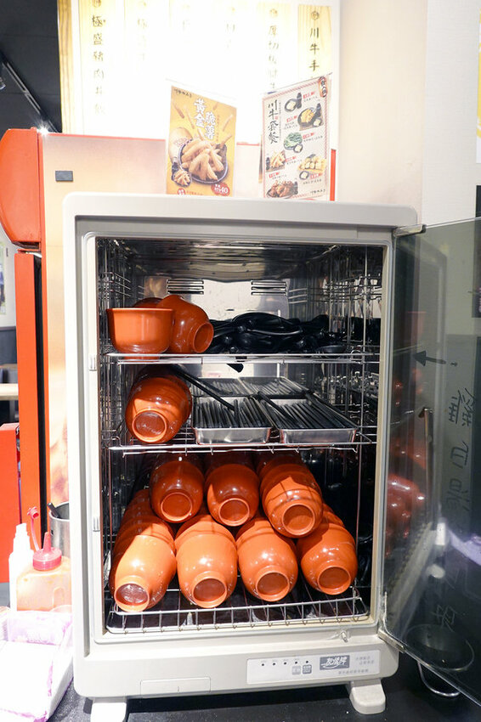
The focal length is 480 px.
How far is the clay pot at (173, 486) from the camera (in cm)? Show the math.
Opposite edges: (178, 456), (178, 524)
True span: about 12.2 cm
Span in the image = 524 - 456 = 68 px
Depth = focal length * true span / span in the image = 480 * 12.2 / 68 = 86.1 cm
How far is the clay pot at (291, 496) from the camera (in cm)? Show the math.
Opposite edges: (293, 462), (293, 538)
True span: about 12.5 cm
Span in the image = 538 - 462 = 76 px
Depth = focal length * true span / span in the image = 480 * 12.5 / 76 = 78.9 cm
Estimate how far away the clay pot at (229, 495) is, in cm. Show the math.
Opposite edges: (232, 462), (232, 528)
True span: about 11.8 cm
Span in the image = 528 - 462 = 66 px
Depth = focal length * true span / span in the image = 480 * 11.8 / 66 = 85.8 cm
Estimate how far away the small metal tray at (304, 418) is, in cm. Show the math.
Opposite edges: (263, 402), (354, 439)
True span: about 17.7 cm
Span in the image = sqrt((354 - 263)^2 + (439 - 402)^2) = 98 px
Depth = focal length * true span / span in the image = 480 * 17.7 / 98 = 86.7 cm
